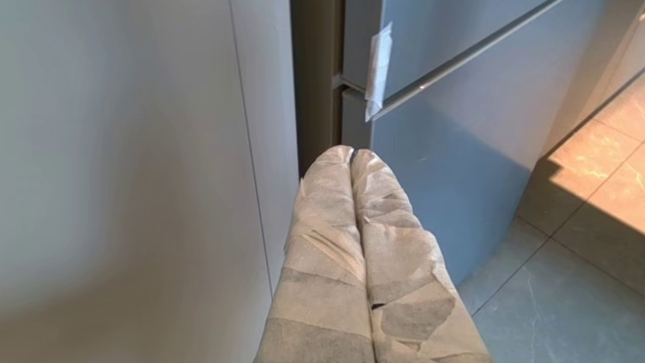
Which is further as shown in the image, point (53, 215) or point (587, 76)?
point (587, 76)

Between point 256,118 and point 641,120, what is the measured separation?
1668mm

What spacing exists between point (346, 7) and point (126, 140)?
23.1cm

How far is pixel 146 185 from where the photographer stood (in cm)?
43.1

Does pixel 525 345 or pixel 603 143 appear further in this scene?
pixel 603 143

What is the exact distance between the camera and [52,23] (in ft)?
0.999

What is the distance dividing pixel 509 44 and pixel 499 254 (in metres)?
0.811

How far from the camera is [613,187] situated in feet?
4.897

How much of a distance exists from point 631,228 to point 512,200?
0.508 meters

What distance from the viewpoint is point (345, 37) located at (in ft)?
1.582

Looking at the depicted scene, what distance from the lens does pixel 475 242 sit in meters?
1.099

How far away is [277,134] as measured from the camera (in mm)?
534

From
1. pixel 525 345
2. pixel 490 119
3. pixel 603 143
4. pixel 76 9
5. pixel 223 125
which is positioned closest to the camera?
pixel 76 9

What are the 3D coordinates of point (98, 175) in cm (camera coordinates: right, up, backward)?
(-18.0, 0.5, -38.8)

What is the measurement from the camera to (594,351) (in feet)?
3.764

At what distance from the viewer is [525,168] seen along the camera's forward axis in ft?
3.523

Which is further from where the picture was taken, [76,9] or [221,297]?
[221,297]

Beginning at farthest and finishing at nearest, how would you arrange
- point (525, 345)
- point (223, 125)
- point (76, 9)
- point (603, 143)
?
point (603, 143) → point (525, 345) → point (223, 125) → point (76, 9)

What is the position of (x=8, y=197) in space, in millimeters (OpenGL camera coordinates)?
(-224, -12, -341)

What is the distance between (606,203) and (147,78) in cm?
144.9

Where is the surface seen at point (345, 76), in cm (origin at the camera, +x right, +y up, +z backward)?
(2.3, 11.0, -52.1)

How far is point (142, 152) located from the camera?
0.409 metres

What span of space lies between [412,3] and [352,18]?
0.056 metres
